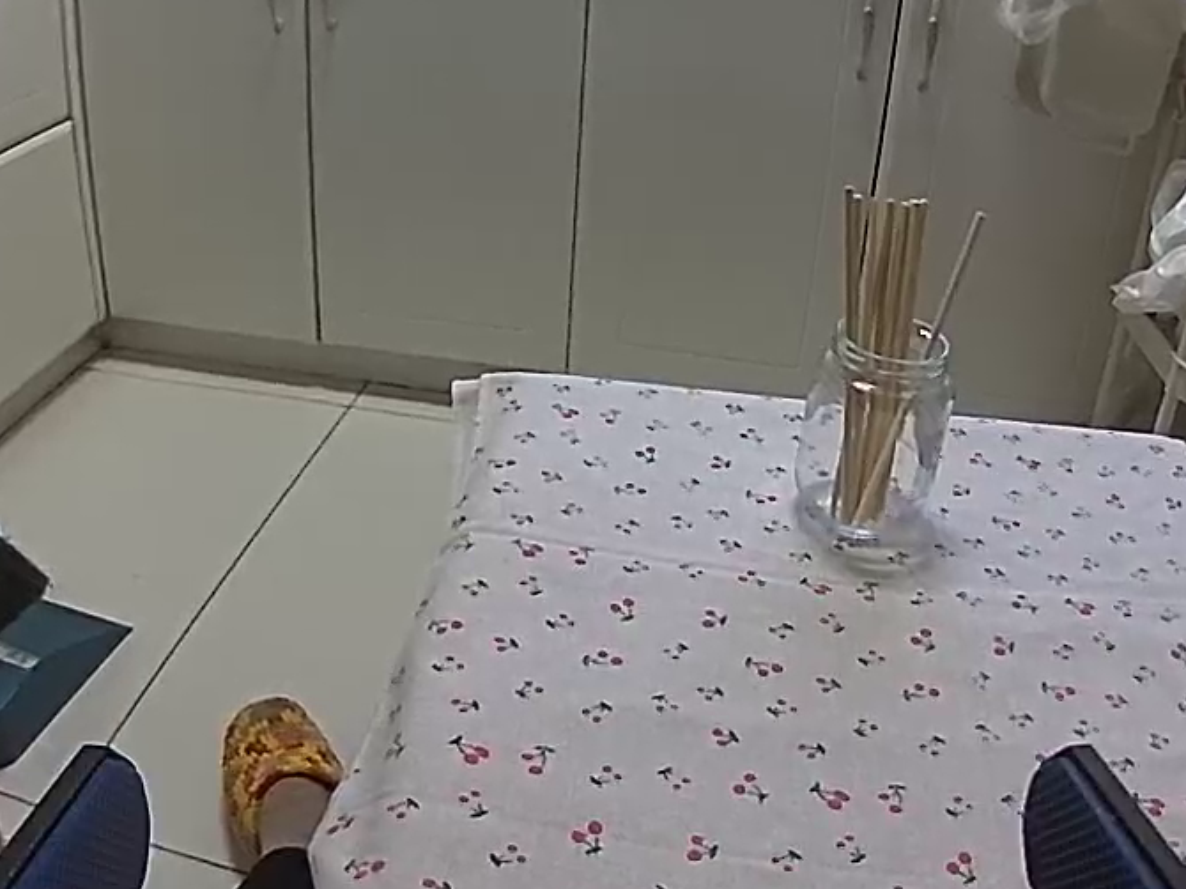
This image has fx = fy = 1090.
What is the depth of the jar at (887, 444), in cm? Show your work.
True size ≈ 8.4 cm
Endpoints: (798, 434), (941, 451)
Apparent size = √((941 − 798)² + (451 − 434)²) = 144 px
Depth = focal length × true size ÷ apparent size = 1090 × 8.4 ÷ 144 = 63.6 cm
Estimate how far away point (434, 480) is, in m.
1.429
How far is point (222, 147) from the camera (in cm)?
143.7
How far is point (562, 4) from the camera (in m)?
1.255
